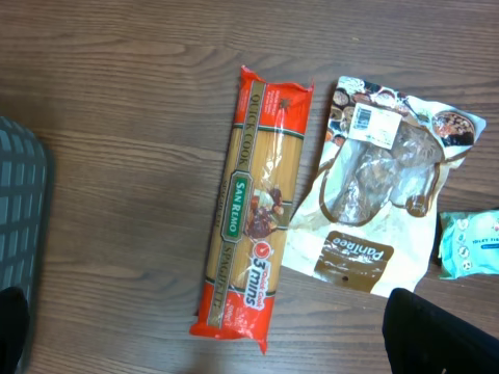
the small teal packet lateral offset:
right by 0.30 m
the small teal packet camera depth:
0.36 m
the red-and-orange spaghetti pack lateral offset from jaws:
right by 0.06 m
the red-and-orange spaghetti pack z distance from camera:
0.37 m
